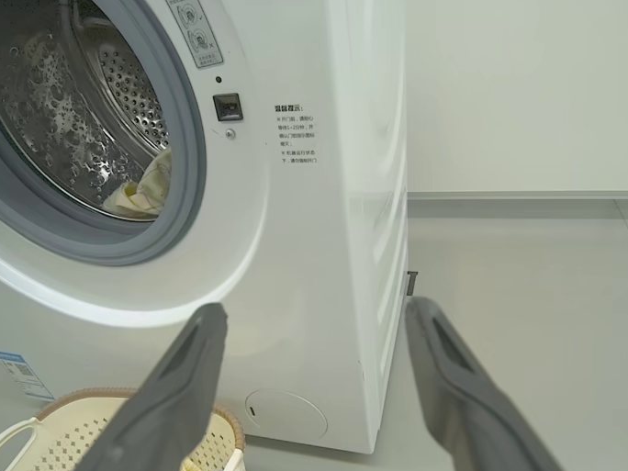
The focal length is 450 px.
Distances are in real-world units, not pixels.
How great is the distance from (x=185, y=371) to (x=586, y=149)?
3.411ft

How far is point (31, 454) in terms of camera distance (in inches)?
21.06

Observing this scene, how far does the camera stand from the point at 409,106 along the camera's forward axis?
0.950 metres

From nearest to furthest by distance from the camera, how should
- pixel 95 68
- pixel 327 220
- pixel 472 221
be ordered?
pixel 327 220 → pixel 95 68 → pixel 472 221

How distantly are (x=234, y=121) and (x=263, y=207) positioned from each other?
7.6 cm

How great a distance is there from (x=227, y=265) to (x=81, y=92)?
0.448 meters

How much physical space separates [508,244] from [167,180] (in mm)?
725

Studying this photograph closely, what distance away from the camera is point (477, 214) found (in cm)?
110.0

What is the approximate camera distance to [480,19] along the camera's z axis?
84.5cm

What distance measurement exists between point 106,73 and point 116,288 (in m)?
0.411

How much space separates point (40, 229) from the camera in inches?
20.70

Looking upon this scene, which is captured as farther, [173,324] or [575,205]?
[575,205]

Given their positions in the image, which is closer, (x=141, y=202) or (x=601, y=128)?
(x=141, y=202)

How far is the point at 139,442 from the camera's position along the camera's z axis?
0.072 metres

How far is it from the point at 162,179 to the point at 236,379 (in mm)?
268

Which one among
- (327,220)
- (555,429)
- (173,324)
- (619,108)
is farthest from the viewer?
(619,108)

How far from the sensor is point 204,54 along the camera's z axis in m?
0.357

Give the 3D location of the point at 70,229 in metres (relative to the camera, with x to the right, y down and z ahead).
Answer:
(-0.285, -0.007, 0.537)

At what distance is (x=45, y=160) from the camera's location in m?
0.592

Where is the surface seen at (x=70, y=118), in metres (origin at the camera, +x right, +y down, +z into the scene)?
(-0.357, -0.170, 0.677)

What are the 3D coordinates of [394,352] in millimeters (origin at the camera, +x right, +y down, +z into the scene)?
(132, 192, 739)

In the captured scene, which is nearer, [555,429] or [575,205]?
[555,429]

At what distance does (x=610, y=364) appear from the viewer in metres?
0.675
